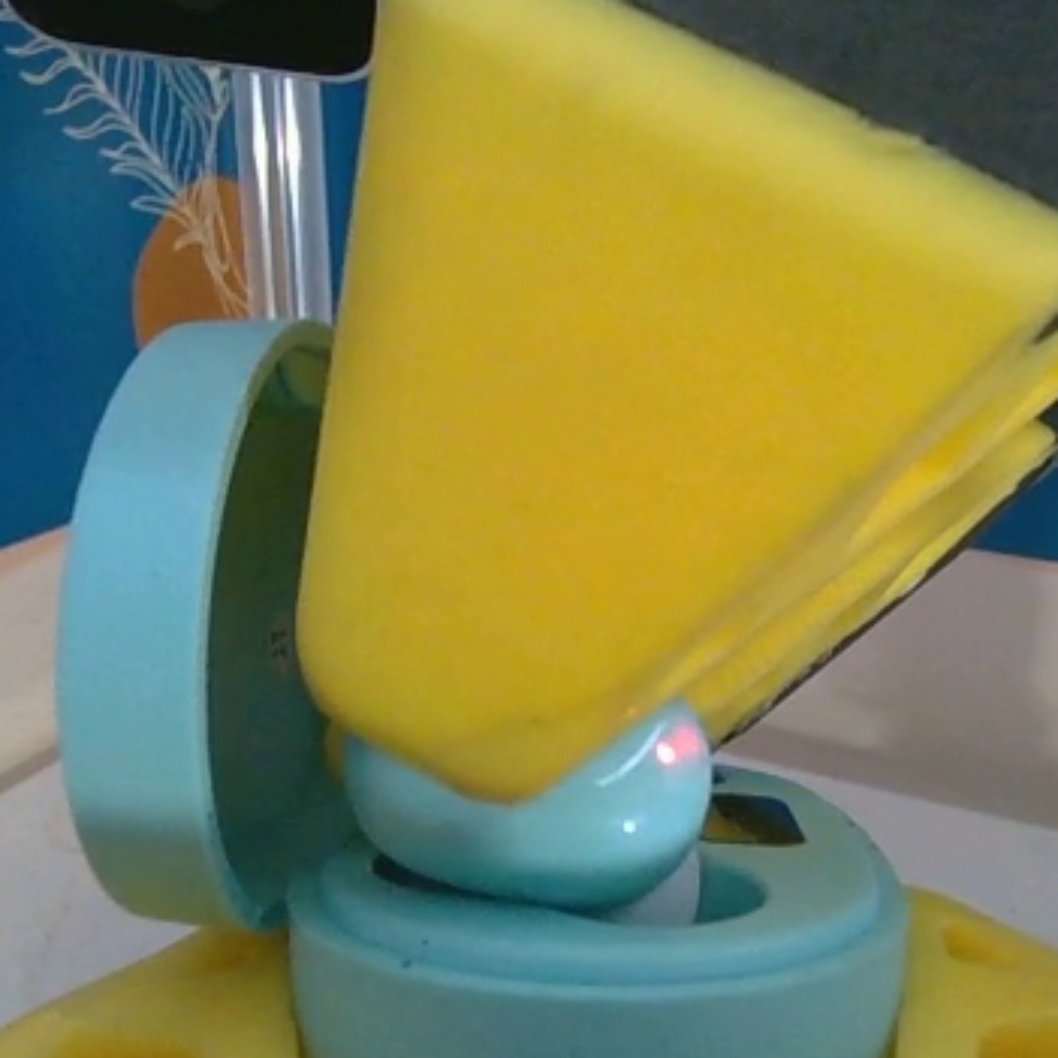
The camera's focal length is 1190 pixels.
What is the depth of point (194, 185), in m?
0.750
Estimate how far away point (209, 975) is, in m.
0.081
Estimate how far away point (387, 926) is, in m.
0.069
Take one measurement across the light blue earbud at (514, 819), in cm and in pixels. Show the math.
Physical span ≈ 2.1 cm
Endpoints: (366, 836), (711, 798)
Span in pixels = √((711 - 366)² + (836 - 798)²) = 347 px
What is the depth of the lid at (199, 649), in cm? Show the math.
Physical span ≈ 3.9 cm
Endpoints: (182, 327), (214, 923)
Span in pixels = √((214 - 182)² + (923 - 327)²) = 597 px
Depth = focal length × physical span / span in pixels = 1190 × 3.9 / 597 = 7.8 cm
